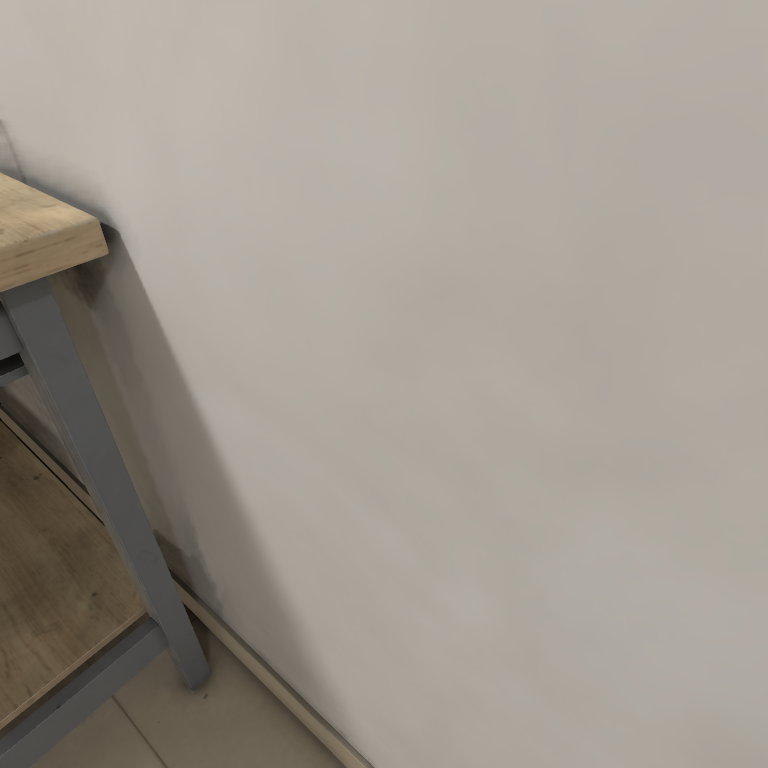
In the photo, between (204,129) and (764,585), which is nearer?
(764,585)

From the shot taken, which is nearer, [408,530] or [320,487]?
[408,530]

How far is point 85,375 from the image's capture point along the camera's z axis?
2.040 feet

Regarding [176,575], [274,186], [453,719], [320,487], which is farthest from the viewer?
[176,575]

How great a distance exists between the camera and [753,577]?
10.43 inches

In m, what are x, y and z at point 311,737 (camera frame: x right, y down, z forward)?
(-0.128, 0.625, 0.978)

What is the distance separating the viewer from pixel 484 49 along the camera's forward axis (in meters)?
0.227

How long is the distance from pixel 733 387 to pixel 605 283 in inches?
2.63

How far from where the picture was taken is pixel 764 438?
0.230 meters

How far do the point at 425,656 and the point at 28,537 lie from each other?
33.17 inches

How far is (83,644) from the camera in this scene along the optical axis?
86.2cm

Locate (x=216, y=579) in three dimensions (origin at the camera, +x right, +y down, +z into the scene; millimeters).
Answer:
(-284, 332, 940)

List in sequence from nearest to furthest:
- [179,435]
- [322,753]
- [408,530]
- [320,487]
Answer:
1. [408,530]
2. [320,487]
3. [179,435]
4. [322,753]

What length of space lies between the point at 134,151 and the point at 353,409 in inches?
10.73

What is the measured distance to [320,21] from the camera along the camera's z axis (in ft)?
0.892

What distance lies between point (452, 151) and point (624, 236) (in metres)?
0.088

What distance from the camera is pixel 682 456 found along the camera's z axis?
0.258 meters

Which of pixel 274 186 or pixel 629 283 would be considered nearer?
pixel 629 283

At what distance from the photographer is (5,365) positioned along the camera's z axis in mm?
609

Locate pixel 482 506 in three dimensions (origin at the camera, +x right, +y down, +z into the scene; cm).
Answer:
(6.6, 8.3, 37.4)

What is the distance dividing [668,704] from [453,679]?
0.754ft

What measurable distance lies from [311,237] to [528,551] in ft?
0.816

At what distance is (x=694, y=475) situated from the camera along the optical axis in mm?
259
